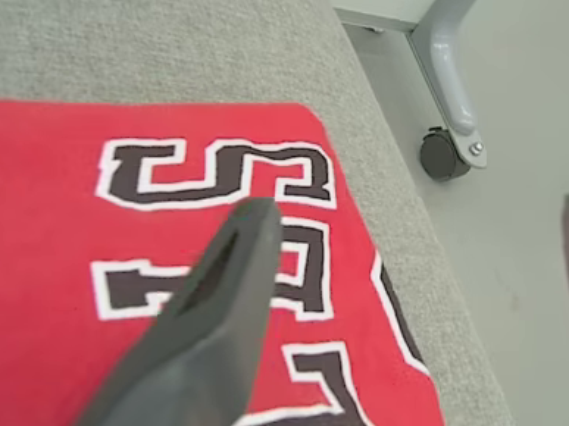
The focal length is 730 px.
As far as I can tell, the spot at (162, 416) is 7.8 cm from the camera.
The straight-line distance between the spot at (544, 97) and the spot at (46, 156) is 112.3 cm.
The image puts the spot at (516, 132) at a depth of 108.4 cm.
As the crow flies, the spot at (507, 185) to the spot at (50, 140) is 92.5 cm.
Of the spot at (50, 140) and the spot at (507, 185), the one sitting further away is the spot at (507, 185).
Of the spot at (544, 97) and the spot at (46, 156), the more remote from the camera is the spot at (544, 97).
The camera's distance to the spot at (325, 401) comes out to 15.5 cm.
